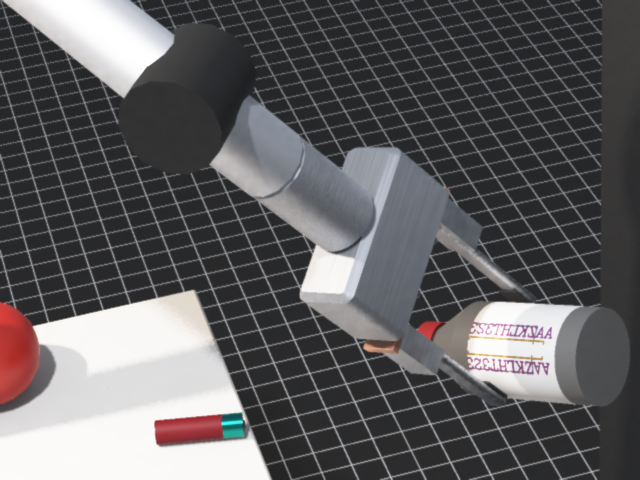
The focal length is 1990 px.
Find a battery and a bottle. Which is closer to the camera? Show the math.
Battery: at (199, 428), depth ≈ 145.0 cm
Bottle: at (539, 350), depth ≈ 118.3 cm
Depths: 118.3 < 145.0
Closer to the camera: bottle
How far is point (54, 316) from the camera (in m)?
2.74
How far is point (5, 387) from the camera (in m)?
1.48
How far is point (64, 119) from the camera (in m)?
3.17
